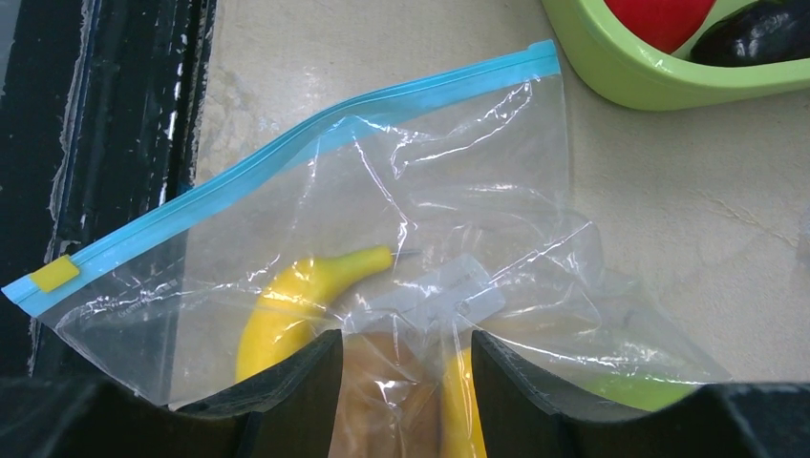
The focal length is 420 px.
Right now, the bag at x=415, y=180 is 0.116 m from the gripper tips.
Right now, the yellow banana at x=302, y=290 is 0.090 m from the gripper tips.
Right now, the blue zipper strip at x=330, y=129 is 0.111 m from the gripper tips.
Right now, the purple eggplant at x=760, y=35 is 0.225 m from the gripper tips.
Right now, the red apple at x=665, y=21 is 0.181 m from the gripper tips.
